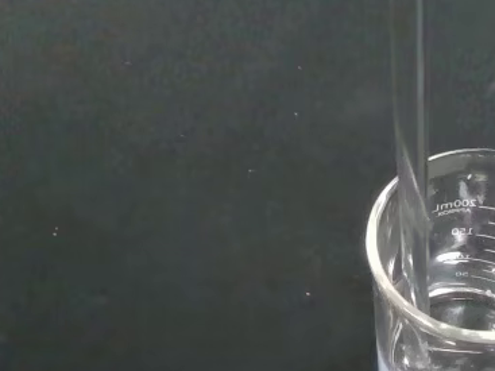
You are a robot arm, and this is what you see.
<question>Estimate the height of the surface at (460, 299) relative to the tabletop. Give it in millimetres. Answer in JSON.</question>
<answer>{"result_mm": 18}</answer>
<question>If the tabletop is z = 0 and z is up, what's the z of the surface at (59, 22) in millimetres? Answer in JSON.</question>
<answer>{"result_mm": 0}</answer>
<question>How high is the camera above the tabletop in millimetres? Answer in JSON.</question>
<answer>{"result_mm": 302}</answer>
